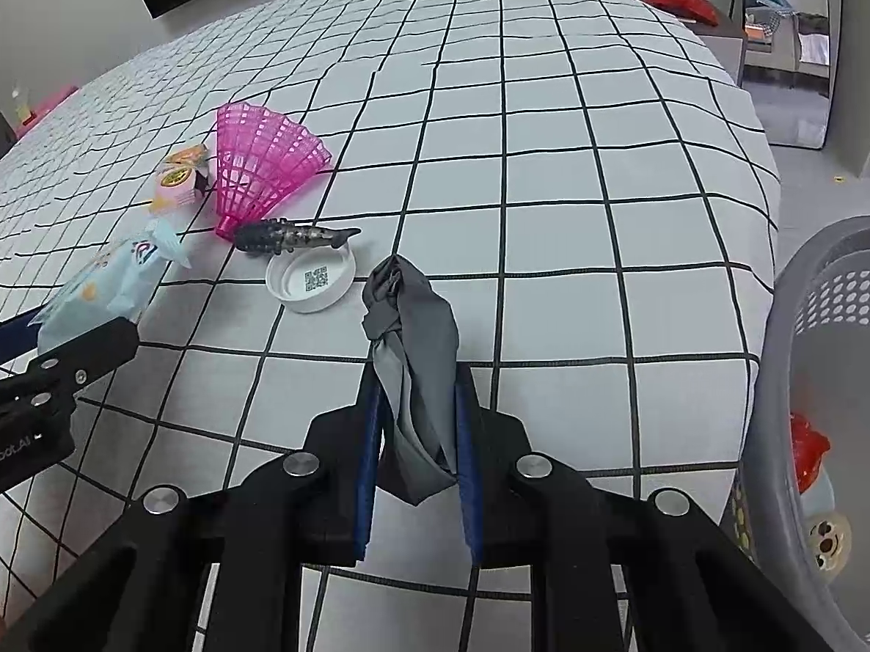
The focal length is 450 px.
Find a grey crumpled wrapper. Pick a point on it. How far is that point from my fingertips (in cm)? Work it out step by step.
Where the fingertips would meet: pixel (418, 400), depth ~ 12.9 cm
Grey crumpled wrapper: pixel (413, 356), depth ~ 11.2 cm
Ahead = object depth - fingertip depth = 11.2 - 12.9 = -1.7 cm
Right of the fingertips ~ -0.2 cm
Down from the fingertips ~ -1.6 cm
Straight-line distance = sqrt(ahead**2 + right**2 + down**2) = sqrt((-1.7)**2 + (-0.2)**2 + (-1.6)**2) = 2.3 cm
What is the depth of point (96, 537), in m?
0.14
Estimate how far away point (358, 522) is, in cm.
6.5
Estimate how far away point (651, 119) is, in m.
0.21
